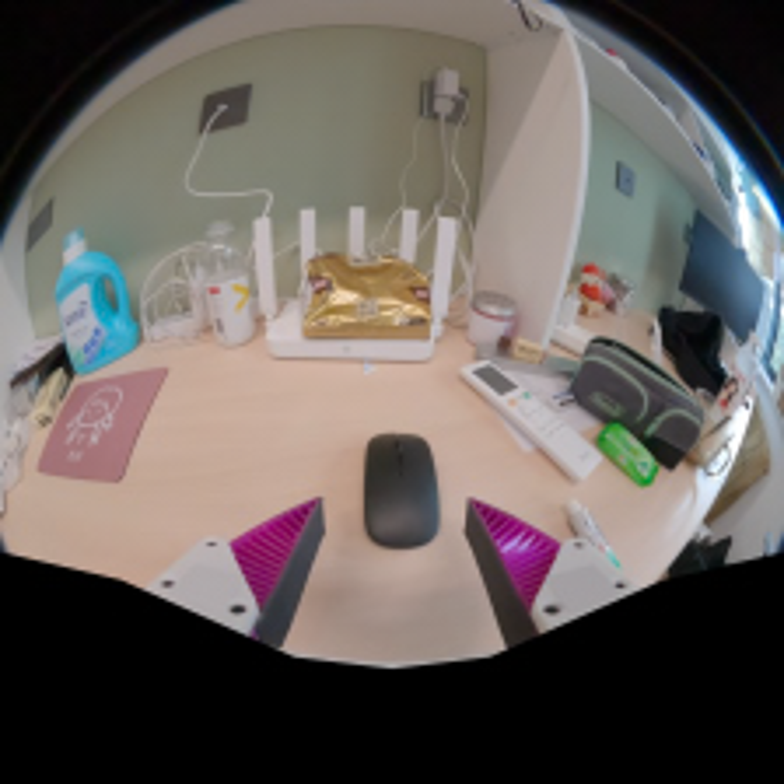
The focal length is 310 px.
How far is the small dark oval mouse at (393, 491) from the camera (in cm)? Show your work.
Actual span ≈ 5.3 cm
Edges: (365, 491), (435, 491)
Span in pixels = 435 - 365 = 70 px
Depth = focal length · actual span / span in pixels = 310 · 5.3 / 70 = 23.5 cm
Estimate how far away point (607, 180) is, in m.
0.47
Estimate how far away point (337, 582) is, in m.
0.18
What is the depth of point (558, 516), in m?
0.23
